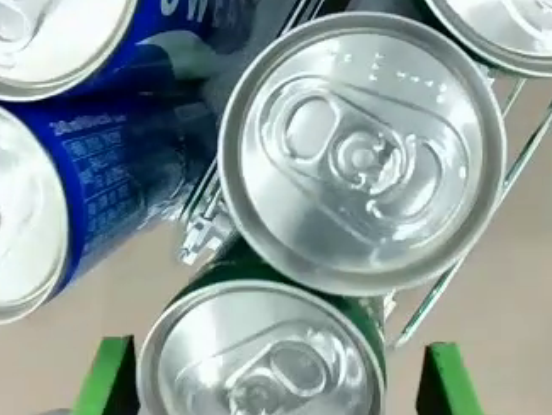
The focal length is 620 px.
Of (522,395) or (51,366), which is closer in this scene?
(522,395)

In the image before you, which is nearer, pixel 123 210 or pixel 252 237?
pixel 252 237

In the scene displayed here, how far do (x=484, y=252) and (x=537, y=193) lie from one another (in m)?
0.034

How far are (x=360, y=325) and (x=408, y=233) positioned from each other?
0.074 ft

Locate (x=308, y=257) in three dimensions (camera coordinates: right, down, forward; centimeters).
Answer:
(0.6, 0.9, 11.4)

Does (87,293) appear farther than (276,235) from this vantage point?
Yes

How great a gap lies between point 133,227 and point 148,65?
4.7 cm

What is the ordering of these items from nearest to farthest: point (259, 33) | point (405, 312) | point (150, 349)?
1. point (150, 349)
2. point (259, 33)
3. point (405, 312)

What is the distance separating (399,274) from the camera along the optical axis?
113 mm

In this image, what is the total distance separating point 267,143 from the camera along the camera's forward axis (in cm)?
10.9

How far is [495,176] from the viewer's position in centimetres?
10.6

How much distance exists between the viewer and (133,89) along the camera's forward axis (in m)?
0.151

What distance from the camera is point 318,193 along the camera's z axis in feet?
0.361

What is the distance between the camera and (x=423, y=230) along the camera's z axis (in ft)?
0.360

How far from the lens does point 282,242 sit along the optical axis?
0.113 m

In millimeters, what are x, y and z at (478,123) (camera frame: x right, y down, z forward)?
(36, -15, 104)

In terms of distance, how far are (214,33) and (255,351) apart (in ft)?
0.315

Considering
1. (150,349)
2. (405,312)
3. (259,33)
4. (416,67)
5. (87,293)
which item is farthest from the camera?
(87,293)

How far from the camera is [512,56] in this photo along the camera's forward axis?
0.103 meters

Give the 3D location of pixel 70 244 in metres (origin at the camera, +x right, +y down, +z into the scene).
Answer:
(-0.042, 0.008, 0.121)

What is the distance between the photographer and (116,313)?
0.932ft

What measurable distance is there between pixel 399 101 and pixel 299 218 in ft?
0.092

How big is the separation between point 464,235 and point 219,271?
1.97 inches
